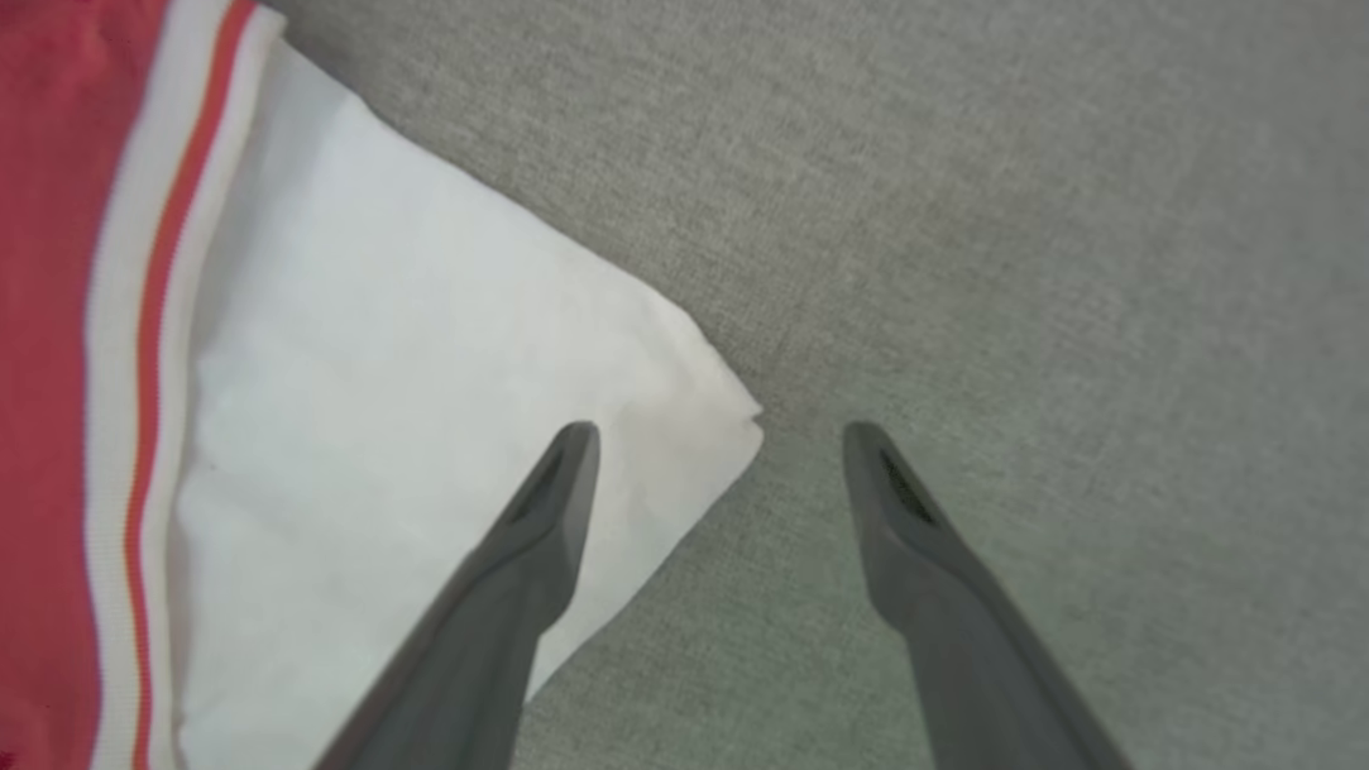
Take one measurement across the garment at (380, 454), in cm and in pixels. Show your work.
Actual size ≈ 13.6 cm
Edge pixels: (182, 753), (537, 219)
Size in pixels = √((537 - 182)² + (753 - 219)²) = 641 px
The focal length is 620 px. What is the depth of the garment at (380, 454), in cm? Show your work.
Depth = focal length × actual size / size in pixels = 620 × 13.6 / 641 = 13.2 cm
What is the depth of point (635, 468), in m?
0.131
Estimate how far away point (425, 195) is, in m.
0.122
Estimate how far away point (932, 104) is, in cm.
13.2
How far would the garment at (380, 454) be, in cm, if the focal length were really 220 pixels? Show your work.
Depth = focal length × actual size / size in pixels = 220 × 13.6 / 641 = 4.7 cm
